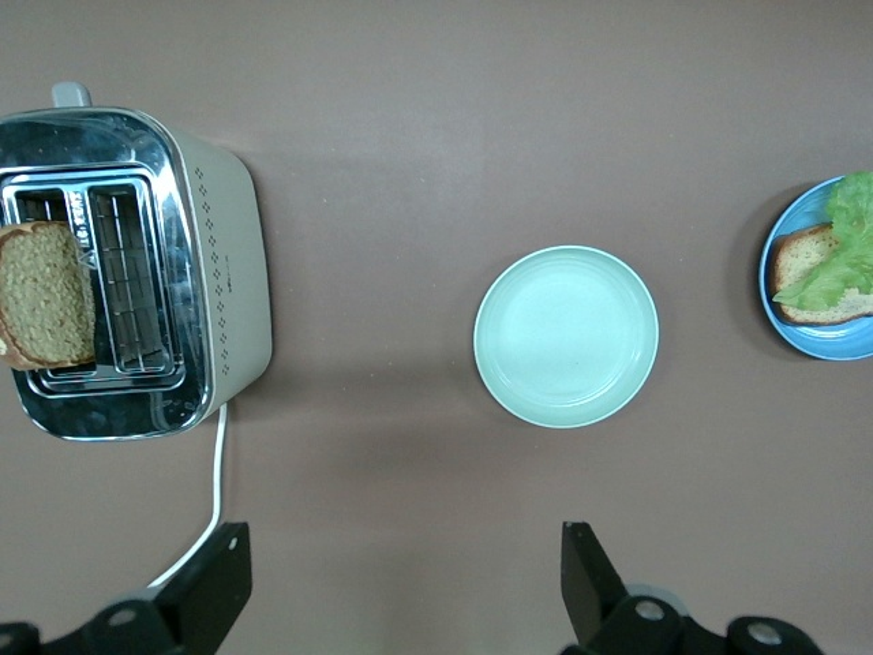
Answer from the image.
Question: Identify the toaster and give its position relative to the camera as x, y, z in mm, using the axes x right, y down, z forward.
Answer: (-205, -93, 382)

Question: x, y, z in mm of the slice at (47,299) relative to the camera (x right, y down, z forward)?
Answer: (-286, -25, 381)

